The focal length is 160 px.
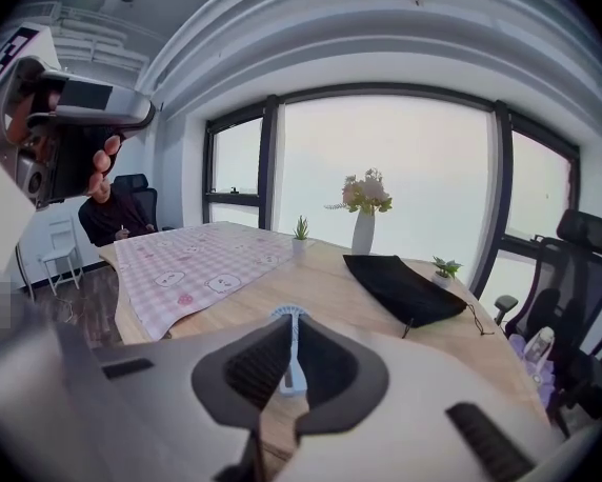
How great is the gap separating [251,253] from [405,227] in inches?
37.37

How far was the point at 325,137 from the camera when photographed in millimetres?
1027

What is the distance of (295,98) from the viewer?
3.234 ft

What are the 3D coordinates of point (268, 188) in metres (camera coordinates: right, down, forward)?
(-0.260, -0.424, 1.238)

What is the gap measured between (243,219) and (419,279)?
148.2cm

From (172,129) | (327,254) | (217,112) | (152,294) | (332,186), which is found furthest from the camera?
(172,129)

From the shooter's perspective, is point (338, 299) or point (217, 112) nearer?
point (338, 299)

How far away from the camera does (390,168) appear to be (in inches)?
35.14

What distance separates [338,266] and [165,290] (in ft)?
1.651

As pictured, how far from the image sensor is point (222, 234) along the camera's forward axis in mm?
781

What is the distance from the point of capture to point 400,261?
0.560m

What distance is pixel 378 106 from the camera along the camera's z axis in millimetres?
813

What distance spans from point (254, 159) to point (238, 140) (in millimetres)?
317

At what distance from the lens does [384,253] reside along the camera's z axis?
1.028 m

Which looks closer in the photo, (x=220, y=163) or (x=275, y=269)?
(x=275, y=269)

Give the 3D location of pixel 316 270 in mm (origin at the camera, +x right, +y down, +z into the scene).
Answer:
(48, 94, 490)

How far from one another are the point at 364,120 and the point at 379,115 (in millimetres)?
106

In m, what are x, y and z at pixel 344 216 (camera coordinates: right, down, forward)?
(0.311, -0.175, 1.103)

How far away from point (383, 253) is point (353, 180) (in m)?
0.696

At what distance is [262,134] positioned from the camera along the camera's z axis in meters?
1.127

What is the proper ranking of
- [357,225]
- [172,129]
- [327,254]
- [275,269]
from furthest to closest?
[172,129] → [327,254] → [357,225] → [275,269]

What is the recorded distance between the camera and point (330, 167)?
3.507ft

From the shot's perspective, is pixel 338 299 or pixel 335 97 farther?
pixel 335 97
